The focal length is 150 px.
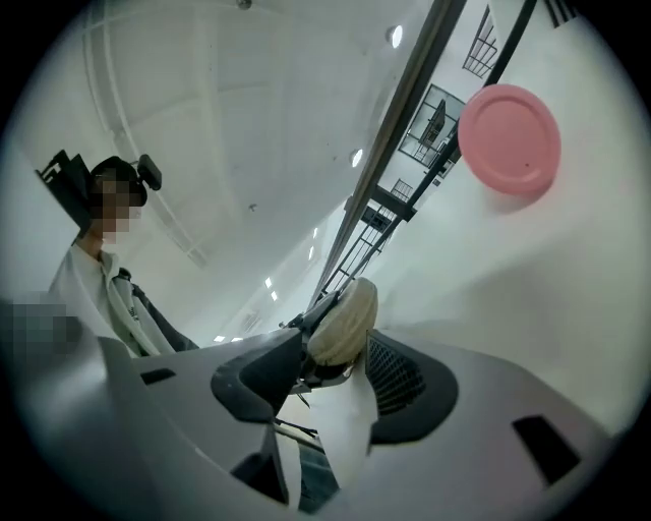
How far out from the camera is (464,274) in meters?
0.128

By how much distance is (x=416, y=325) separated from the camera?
6.28 inches

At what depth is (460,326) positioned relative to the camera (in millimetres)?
98

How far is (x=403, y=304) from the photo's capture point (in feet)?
0.732

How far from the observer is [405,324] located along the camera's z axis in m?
0.184

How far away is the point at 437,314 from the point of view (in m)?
0.134

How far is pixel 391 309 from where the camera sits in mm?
254

